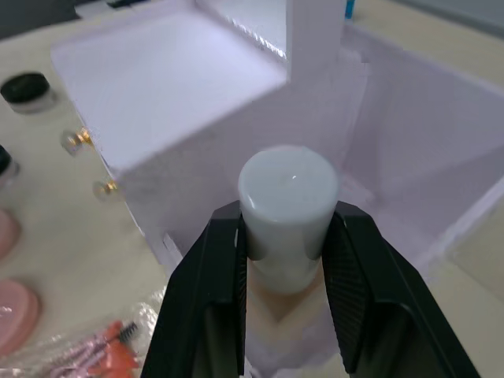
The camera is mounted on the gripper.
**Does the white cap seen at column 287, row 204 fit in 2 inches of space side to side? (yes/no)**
Yes.

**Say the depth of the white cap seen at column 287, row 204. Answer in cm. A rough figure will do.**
7 centimeters.

